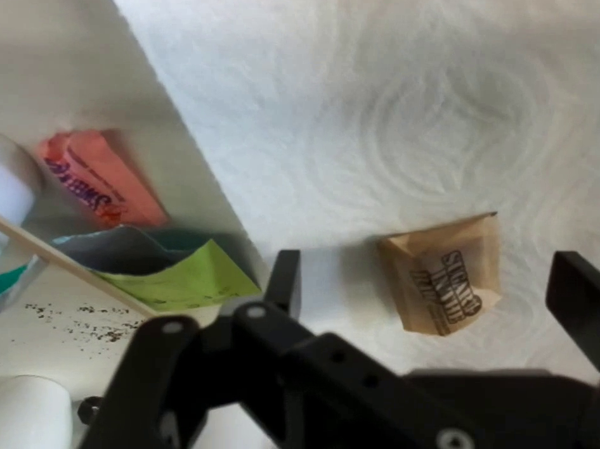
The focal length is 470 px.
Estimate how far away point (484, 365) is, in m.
0.24
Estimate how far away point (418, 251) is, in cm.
17.2
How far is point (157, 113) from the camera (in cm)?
15.6
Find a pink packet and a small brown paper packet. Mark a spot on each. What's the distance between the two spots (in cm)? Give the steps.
Pink packet: at (86, 166), depth ≈ 16.0 cm
Small brown paper packet: at (438, 259), depth ≈ 17.3 cm
Offset in the image plane ≈ 12.8 cm
Depth offset = 17.3 - 16.0 = 1.3 cm
Straight-line distance = √(offset in the image plane² + depth offset²) = √(12.8² + 1.3²) = 12.9 cm
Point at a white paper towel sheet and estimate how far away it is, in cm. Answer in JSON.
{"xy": [393, 112], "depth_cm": 14.6}
